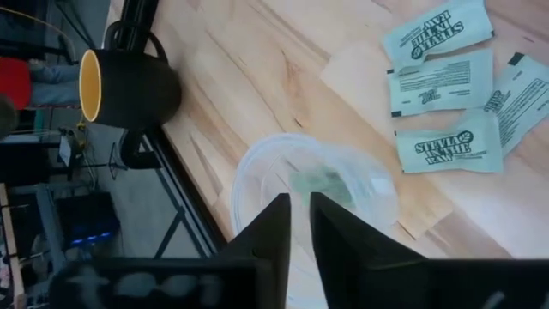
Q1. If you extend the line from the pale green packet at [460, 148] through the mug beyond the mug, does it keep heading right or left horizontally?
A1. Left

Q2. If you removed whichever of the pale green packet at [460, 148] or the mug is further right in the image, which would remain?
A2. The mug

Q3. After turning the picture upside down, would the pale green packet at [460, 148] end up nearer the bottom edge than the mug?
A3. No

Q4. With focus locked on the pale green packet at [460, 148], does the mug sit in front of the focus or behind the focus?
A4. Behind the focus

